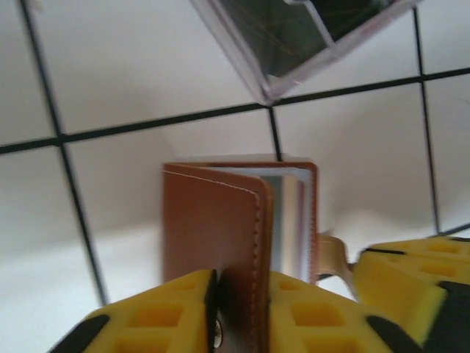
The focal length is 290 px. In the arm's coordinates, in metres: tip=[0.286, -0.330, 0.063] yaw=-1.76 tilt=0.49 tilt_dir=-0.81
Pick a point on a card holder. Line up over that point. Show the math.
Card holder: pixel (217, 209)
Where the gripper would land: (237, 284)
Error right in the image ≈ -0.007 m
Error up in the image ≈ 0.025 m
Image right, in the arm's axes = (cos(yaw), sin(yaw)) = (cos(-1.76), sin(-1.76)) = (-0.188, -0.982)
Image up, in the arm's axes = (-sin(yaw), cos(yaw)) = (0.982, -0.188)
Move = error right × image right + error up × image up = -0.007 × (-0.188, -0.982) + 0.025 × (0.982, -0.188) = (0.026, 0.002) m
Goal = tip + move = (0.286, -0.330) + (0.026, 0.002) = (0.312, -0.328) m
Length of the move = √(0.026² + 0.002²) = 0.026 m
Lined up already (within 0.02 m)? 0.026 ≥ 0.02, so no
